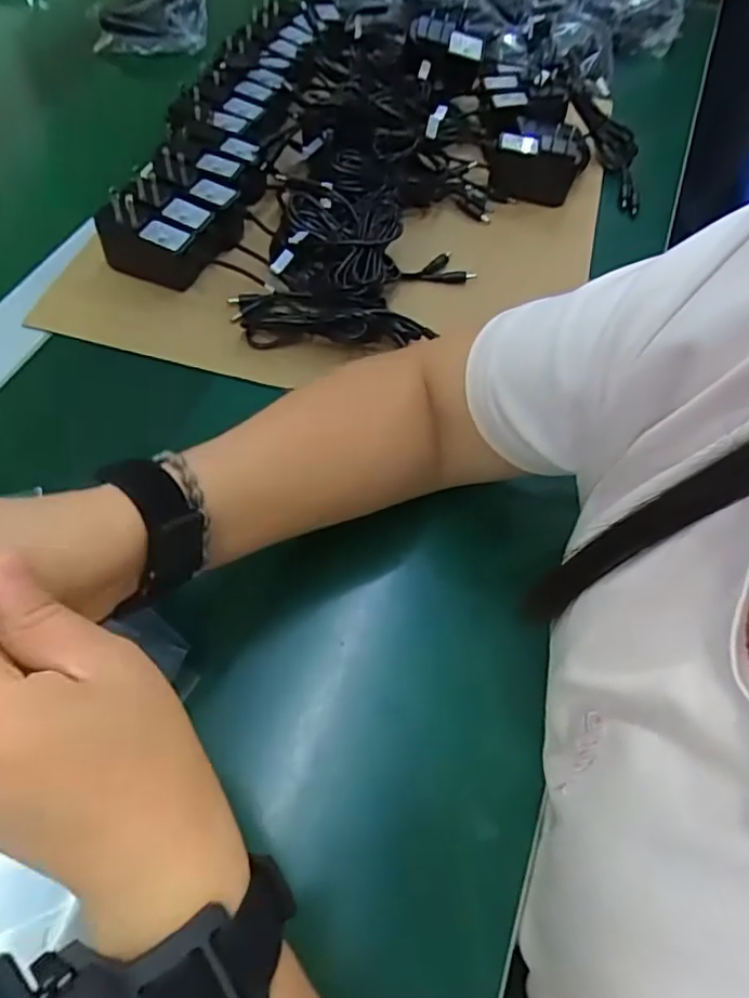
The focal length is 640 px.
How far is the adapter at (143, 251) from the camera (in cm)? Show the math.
Opposite edges: (94, 221), (209, 263)
Physical span ≈ 9.0 cm
Span in pixels = √((209 − 94)² + (263 − 221)²) = 122 px
Distance = focal length × physical span / span in pixels = 640 × 9.0 / 122 = 47.2 cm
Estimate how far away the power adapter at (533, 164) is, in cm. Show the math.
Opposite edges: (488, 158), (589, 158)
Physical span ≈ 8.8 cm
Span in pixels = 589 − 488 = 101 px
Distance = focal length × physical span / span in pixels = 640 × 8.8 / 101 = 55.8 cm
